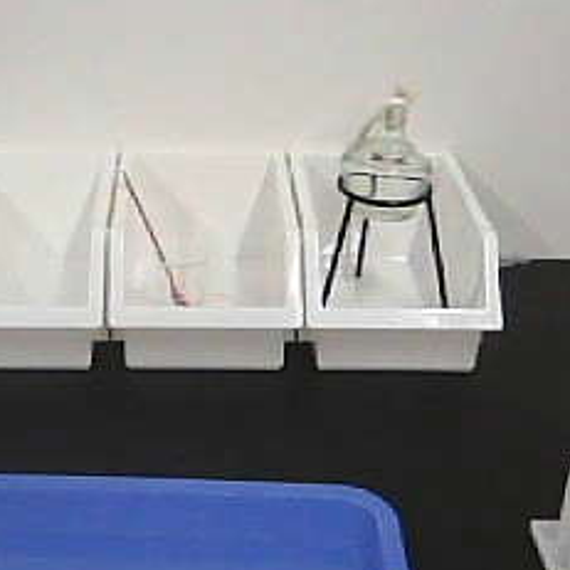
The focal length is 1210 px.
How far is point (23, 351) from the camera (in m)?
0.987
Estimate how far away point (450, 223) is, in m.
1.083
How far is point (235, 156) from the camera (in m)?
1.136
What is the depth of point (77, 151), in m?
1.138
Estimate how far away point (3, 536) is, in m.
0.810
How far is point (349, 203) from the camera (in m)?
1.141
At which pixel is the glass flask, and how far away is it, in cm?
(388, 169), 101.8 cm
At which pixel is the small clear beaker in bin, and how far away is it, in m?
(164, 277), 1.114 m
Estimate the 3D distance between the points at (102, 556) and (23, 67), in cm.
49.1
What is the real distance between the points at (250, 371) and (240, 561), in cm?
22.7
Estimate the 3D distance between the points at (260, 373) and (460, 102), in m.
0.328
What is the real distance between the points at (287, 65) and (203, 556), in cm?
49.1
